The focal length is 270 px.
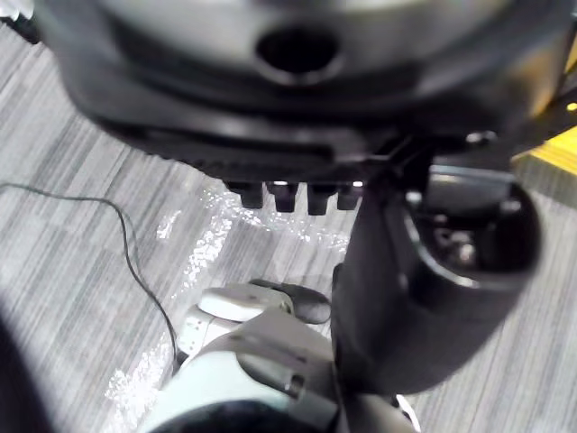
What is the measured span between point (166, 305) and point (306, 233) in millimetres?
355

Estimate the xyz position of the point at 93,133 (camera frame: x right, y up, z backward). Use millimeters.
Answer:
(-509, 236, -658)

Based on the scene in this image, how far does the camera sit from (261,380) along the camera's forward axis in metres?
0.104

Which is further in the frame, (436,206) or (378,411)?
(378,411)

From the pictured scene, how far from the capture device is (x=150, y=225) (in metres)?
0.628

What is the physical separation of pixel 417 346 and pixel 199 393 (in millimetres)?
86

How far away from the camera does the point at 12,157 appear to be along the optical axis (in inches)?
25.64

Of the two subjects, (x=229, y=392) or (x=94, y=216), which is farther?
(x=94, y=216)

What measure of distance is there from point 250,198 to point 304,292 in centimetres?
48.7

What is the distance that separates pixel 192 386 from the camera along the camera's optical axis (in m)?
0.106

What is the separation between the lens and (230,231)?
2.055 ft

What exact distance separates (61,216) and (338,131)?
809 millimetres

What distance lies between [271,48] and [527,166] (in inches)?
32.70

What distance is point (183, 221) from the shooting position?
62.9 cm

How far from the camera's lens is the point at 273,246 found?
61.8 cm

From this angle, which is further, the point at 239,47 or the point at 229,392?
the point at 229,392

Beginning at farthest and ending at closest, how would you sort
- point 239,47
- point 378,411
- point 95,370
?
point 95,370, point 378,411, point 239,47

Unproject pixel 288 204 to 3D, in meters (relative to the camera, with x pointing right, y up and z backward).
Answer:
(-0.007, 0.014, -0.141)

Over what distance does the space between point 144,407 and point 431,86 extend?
2.475 feet

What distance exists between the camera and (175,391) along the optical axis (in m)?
0.108

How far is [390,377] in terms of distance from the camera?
0.224ft

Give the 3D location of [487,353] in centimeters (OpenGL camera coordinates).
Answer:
(42.2, -27.7, -60.9)

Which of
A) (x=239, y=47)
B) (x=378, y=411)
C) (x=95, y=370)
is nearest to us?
(x=239, y=47)
